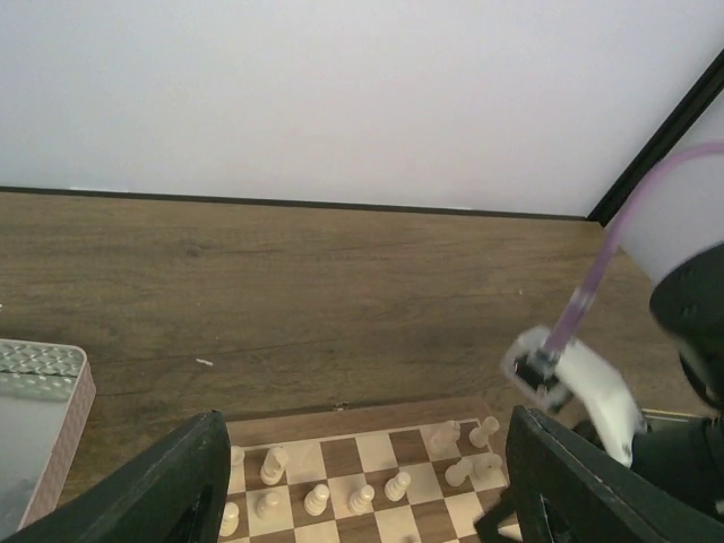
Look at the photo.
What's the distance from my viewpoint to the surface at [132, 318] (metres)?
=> 0.42 m
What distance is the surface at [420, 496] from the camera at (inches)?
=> 14 in
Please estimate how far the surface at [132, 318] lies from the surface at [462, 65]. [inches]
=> 19 in
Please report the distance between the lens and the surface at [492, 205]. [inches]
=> 31 in
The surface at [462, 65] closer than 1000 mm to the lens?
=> Yes
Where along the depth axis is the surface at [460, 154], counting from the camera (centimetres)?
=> 68 cm
